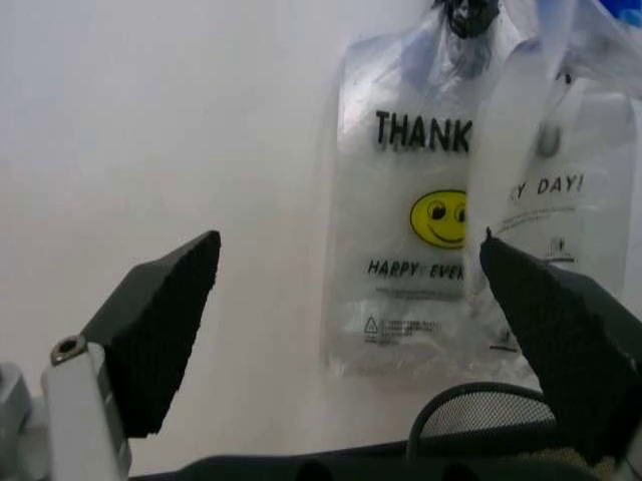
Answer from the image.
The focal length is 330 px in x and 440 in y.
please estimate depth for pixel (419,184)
43.6 centimetres

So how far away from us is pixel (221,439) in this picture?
52.8 centimetres

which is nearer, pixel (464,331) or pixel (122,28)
pixel (122,28)

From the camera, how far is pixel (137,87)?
39.8 centimetres

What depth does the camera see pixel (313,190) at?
46.0 centimetres

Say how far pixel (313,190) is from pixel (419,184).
14.4 centimetres

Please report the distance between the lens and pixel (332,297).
43.7 centimetres

